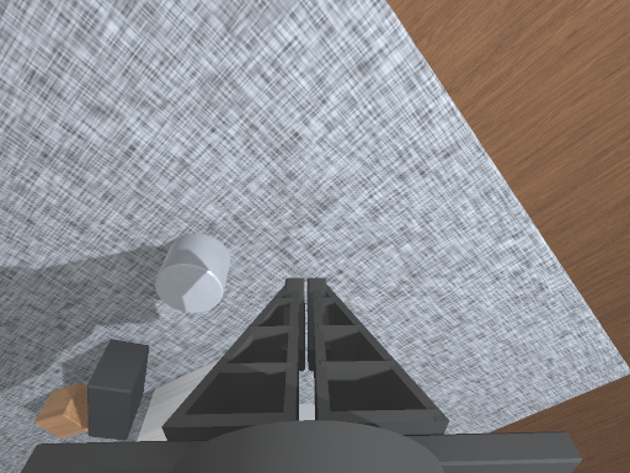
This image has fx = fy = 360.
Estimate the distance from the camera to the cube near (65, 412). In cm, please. 26.3 centimetres
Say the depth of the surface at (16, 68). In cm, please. 15.6 centimetres
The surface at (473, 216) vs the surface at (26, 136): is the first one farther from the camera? Yes
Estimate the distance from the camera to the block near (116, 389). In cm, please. 23.0 centimetres
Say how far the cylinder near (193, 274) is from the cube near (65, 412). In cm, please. 17.8 centimetres
